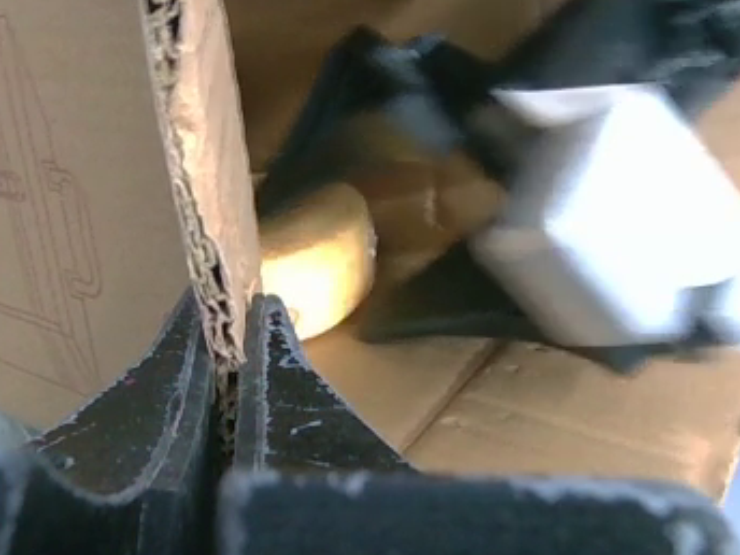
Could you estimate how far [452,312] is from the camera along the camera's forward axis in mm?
313

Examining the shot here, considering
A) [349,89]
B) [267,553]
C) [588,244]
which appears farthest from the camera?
[349,89]

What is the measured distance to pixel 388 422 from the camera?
1.004 ft

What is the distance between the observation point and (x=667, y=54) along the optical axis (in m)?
0.25

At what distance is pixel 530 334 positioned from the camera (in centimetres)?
29.4

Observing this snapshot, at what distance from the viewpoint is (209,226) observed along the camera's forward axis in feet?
0.38

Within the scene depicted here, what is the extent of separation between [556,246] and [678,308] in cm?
2.9

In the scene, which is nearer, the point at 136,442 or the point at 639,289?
the point at 136,442

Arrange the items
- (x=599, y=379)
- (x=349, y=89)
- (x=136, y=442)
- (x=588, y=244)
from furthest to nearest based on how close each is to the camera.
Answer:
(x=599, y=379)
(x=349, y=89)
(x=588, y=244)
(x=136, y=442)

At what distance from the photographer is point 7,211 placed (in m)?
0.22

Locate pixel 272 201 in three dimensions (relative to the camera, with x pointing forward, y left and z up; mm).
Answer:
(299, 35, 27)

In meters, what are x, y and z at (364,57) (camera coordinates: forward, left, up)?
(0.283, 0.002, 0.075)

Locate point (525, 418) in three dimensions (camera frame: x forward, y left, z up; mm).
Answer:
(299, -52, -47)

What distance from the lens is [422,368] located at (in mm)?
328

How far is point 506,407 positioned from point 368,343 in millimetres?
67

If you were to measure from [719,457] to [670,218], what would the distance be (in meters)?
0.11

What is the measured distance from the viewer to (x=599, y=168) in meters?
0.19

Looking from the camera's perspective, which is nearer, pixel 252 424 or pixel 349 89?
pixel 252 424

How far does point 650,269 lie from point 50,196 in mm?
141

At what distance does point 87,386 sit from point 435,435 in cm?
12.4

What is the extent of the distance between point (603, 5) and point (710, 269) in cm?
9.9

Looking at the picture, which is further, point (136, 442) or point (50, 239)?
point (50, 239)

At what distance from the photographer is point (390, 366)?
333 millimetres
